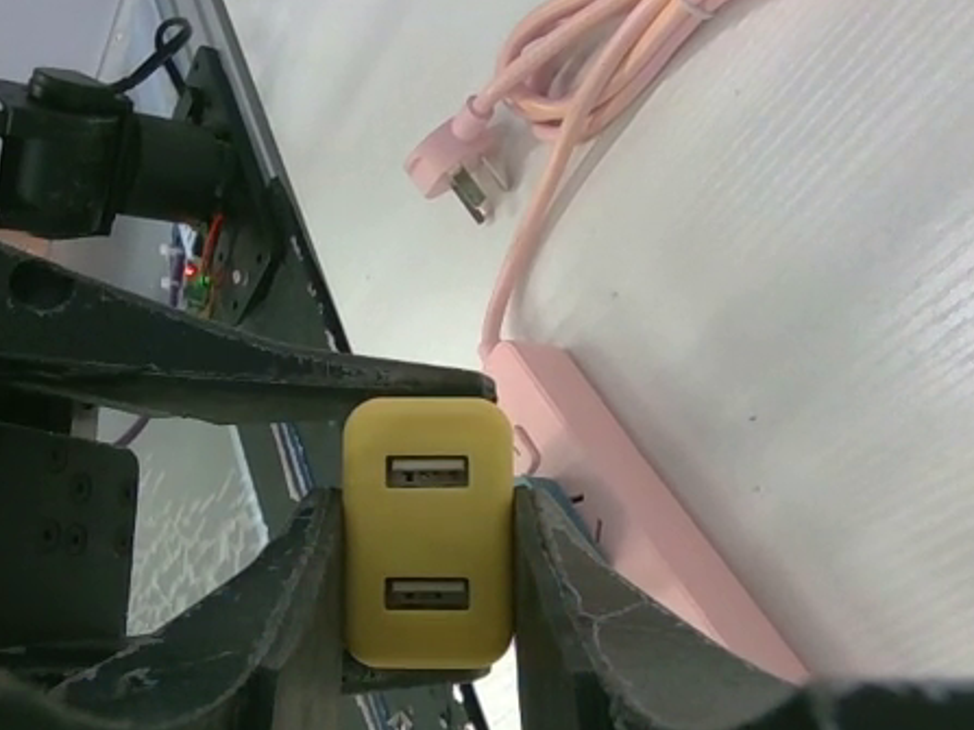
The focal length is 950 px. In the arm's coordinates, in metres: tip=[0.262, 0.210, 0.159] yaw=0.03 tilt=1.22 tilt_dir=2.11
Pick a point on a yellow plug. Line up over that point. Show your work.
Yellow plug: at (428, 449)
Where the gripper would land: (908, 490)
Error right in the picture ≈ 0.008 m (measured parallel to the ground, though from here the point appears left of the landing spot)
Error up in the picture ≈ 0.008 m
Picture right, in the arm's axes = (cos(yaw), sin(yaw)) = (cos(0.03), sin(0.03)) = (1.000, 0.030)
Picture up, in the arm's axes = (-sin(yaw), cos(yaw)) = (-0.030, 1.000)
Move = error right · picture right + error up · picture up = 0.008 · (1.000, 0.030) + 0.008 · (-0.030, 1.000) = (0.008, 0.008) m
New position = tip + move = (0.262, 0.210) + (0.008, 0.008) = (0.270, 0.218) m
Length of the move = √(0.008² + 0.008²) = 0.011 m
Lined up before the move (within 0.02 m)? 0.011 < 0.02, so yes
